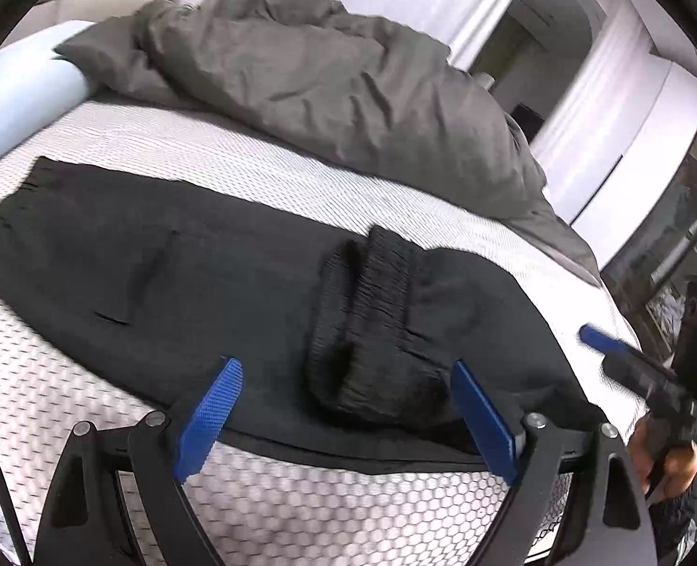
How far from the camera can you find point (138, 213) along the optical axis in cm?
21.3

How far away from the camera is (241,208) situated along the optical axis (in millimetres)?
271

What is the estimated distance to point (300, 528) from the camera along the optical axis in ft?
0.381

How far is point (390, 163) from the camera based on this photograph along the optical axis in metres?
0.493

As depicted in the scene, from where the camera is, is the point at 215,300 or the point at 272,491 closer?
the point at 272,491

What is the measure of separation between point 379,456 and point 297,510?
2.59 inches

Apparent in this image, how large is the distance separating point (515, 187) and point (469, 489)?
0.583 m

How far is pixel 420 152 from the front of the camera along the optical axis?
1.599ft

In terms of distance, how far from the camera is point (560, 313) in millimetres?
511

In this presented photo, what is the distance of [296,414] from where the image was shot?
0.165 metres

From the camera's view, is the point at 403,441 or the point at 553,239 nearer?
the point at 403,441

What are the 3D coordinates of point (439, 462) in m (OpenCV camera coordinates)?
(0.068, 0.133, 0.177)

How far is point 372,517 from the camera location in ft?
0.445

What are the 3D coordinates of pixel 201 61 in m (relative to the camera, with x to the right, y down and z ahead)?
(-0.276, -0.419, 0.374)

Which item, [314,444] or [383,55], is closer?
[314,444]

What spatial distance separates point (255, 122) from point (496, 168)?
0.477 m

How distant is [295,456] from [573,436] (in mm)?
145

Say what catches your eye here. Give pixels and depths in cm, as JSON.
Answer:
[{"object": "bed", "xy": [306, 511], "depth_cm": 12.5}, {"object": "grey duvet", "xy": [334, 87], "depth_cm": 45.9}]
